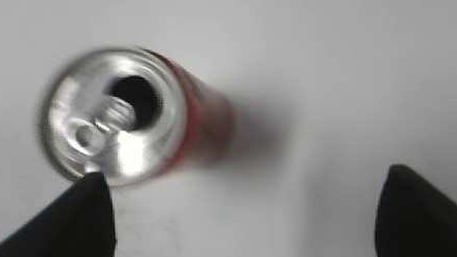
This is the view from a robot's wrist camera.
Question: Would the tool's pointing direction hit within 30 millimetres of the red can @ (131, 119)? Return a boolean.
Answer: false

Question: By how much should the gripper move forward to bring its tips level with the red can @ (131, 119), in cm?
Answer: around 8.4 centimetres

